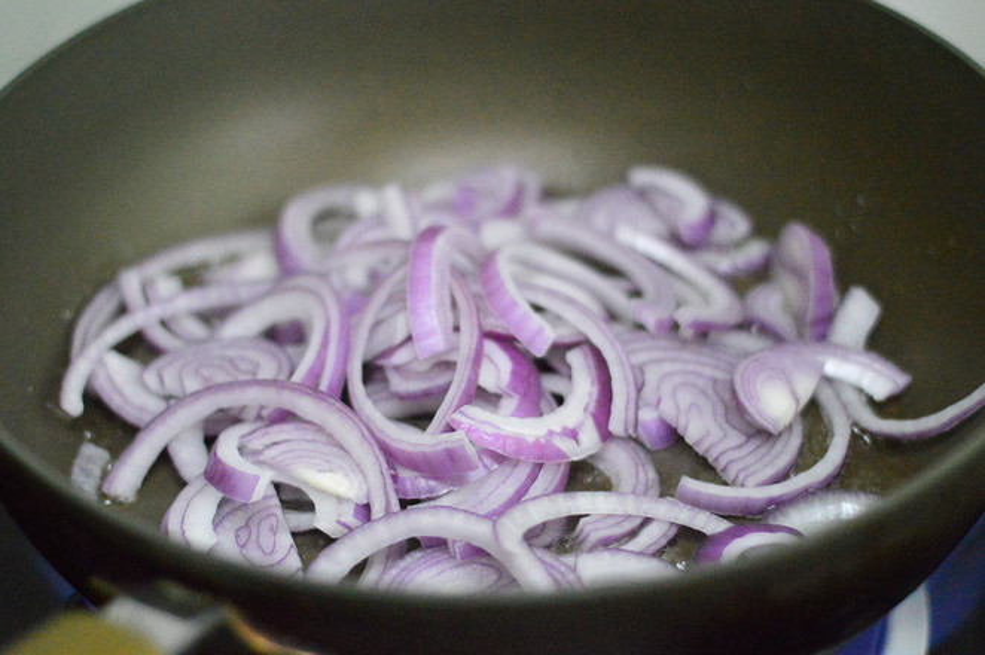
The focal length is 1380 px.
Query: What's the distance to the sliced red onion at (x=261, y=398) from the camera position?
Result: 12.4in
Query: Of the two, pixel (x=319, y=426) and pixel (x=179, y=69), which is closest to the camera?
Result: pixel (x=319, y=426)
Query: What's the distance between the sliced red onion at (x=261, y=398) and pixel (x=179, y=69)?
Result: 4.4in
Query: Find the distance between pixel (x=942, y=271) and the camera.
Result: 13.5in
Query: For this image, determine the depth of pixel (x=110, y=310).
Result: 14.2in
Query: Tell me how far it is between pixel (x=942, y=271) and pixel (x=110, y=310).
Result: 8.4in
